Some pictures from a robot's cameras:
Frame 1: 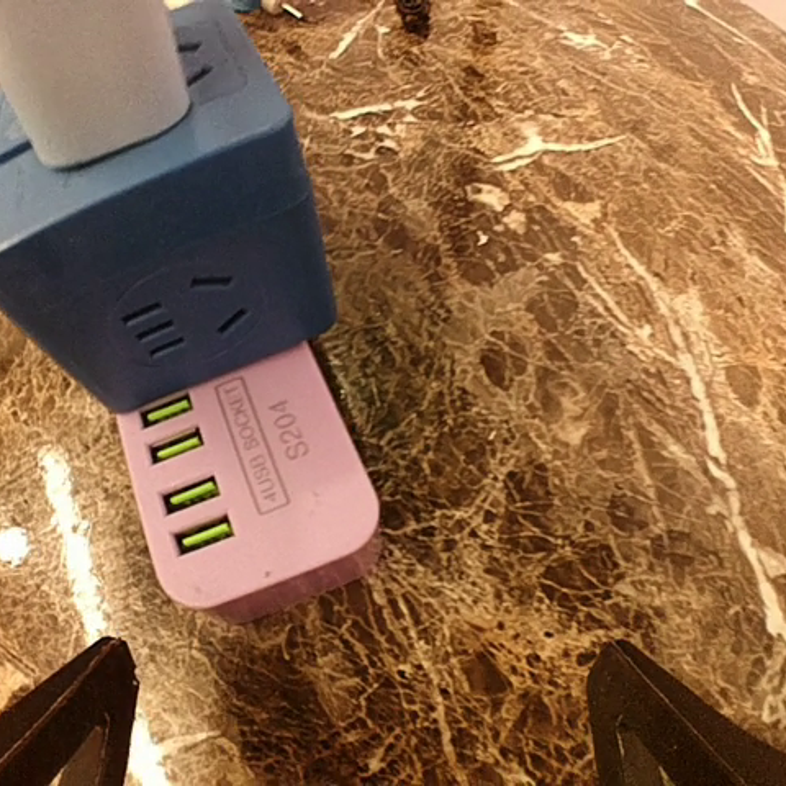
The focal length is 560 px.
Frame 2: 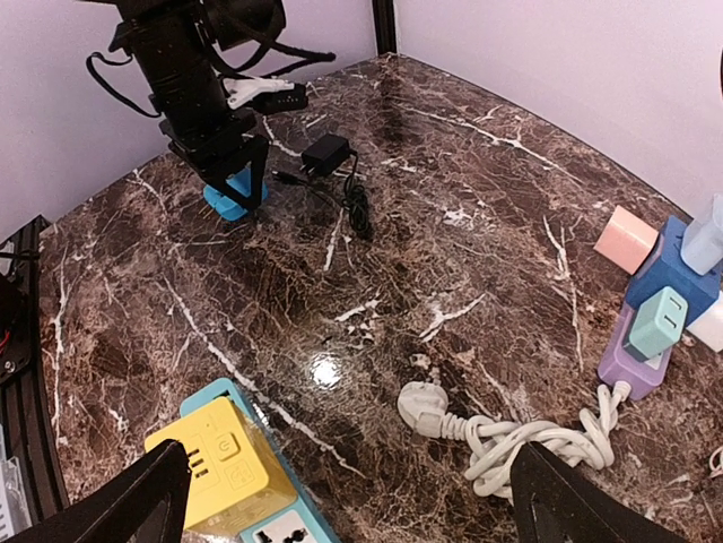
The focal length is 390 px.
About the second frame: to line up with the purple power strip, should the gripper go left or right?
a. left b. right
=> b
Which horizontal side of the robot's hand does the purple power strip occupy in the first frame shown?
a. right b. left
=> b
